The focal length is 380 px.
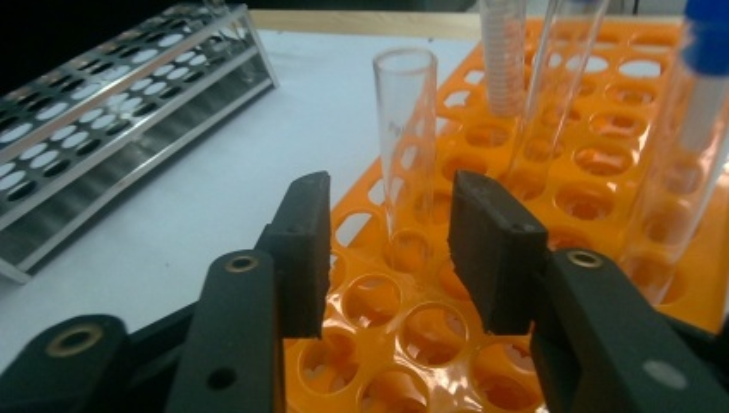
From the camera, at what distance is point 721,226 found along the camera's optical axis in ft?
0.368

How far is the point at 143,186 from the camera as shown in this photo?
0.286m

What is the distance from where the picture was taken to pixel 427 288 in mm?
120

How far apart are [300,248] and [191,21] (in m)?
0.294

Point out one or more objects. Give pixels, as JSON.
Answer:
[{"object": "uncapped clear tube", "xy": [404, 129]}]

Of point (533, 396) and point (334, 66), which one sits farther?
point (334, 66)

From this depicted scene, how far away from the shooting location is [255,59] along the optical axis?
32.3 cm

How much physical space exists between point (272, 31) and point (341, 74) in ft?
0.563

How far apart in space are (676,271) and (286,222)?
110 mm

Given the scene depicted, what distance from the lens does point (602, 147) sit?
14.4cm

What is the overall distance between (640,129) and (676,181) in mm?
74

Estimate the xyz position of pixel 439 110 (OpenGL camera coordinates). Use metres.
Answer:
(0.037, 0.046, -0.182)

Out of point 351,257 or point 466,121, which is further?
point 466,121

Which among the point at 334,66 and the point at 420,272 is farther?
the point at 334,66

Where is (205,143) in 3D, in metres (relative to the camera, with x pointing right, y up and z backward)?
(-0.130, 0.052, -0.307)

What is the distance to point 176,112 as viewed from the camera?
11.39 inches

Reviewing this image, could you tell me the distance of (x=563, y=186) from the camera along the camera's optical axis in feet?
0.444

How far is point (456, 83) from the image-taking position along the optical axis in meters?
0.195
